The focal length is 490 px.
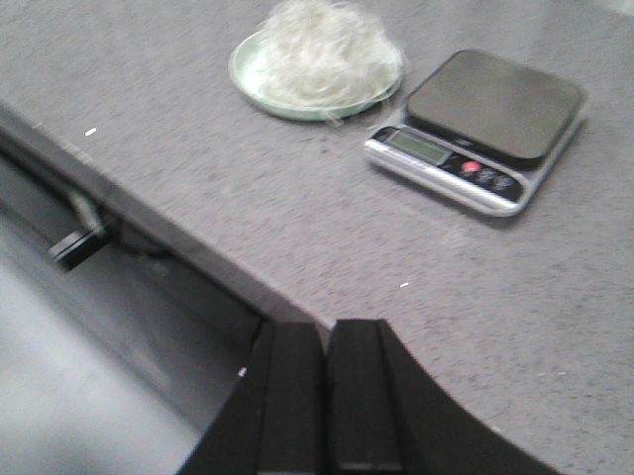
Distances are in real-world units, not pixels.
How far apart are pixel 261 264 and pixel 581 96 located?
0.346m

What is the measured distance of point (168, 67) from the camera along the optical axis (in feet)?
1.852

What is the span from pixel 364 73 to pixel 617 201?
0.255 m

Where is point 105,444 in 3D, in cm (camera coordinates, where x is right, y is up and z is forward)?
(-45.6, -47.9, 107.7)

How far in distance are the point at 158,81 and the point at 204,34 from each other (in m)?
0.116

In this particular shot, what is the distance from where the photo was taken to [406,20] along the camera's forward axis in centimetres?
65.4

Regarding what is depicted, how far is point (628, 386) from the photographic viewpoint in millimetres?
314

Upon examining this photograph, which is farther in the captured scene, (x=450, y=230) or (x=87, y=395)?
(x=87, y=395)

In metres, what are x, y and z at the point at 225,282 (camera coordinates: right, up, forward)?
(-0.075, -0.048, 0.413)

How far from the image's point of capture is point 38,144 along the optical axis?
51.9 centimetres

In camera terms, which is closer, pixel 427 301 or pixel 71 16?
pixel 427 301

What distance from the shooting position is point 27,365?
3.932 ft

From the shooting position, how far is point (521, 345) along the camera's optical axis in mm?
332

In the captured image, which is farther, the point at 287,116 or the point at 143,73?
the point at 143,73

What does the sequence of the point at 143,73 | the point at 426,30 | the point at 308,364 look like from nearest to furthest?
the point at 308,364, the point at 143,73, the point at 426,30

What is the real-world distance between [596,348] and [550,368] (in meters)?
0.039

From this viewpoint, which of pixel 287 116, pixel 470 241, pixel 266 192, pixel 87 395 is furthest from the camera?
pixel 87 395

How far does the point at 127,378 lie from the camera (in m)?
1.178

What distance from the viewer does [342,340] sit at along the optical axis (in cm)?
10.2

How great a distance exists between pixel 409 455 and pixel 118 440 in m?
1.189

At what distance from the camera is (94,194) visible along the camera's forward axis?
0.497m

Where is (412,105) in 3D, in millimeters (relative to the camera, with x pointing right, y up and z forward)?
(92, 113, 457)

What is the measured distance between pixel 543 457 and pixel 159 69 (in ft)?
1.703
